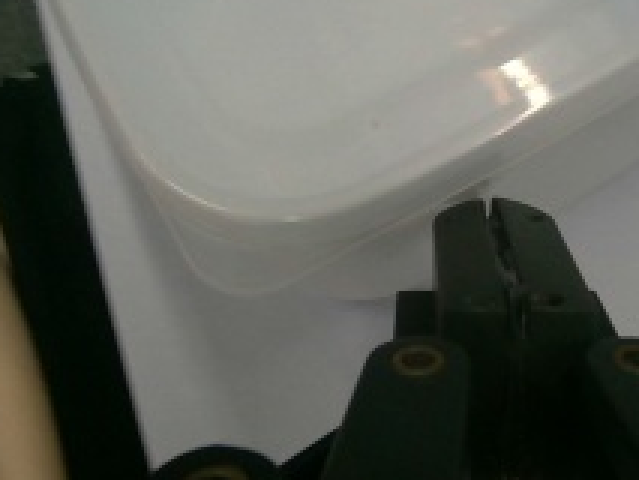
Between pixel [202, 442] and pixel [598, 430], the nearer to the camera turns out to be pixel [598, 430].
Of pixel [457, 388] and pixel [130, 190], the camera is farther from pixel [130, 190].
Pixel [370, 337] appears at a camera distance of 5.7in.
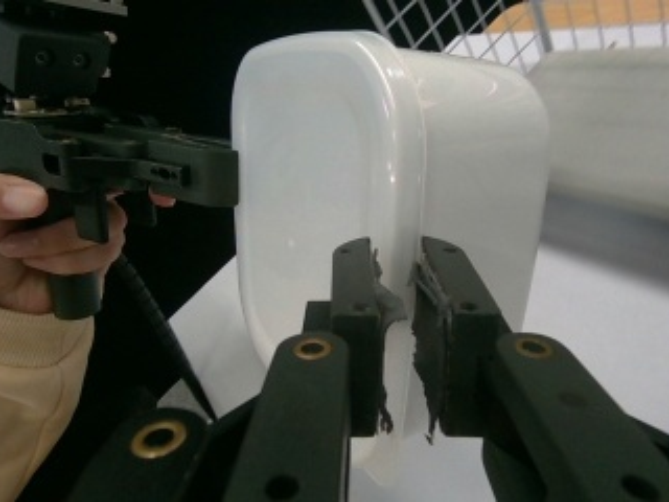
Between pixel [550, 118] and pixel [153, 427], the nearer to the camera turns out to be pixel [153, 427].
Of pixel [337, 218] and pixel [354, 113], the camera is farther from pixel [337, 218].
Pixel [498, 325] appears at a camera distance of 2.9in.
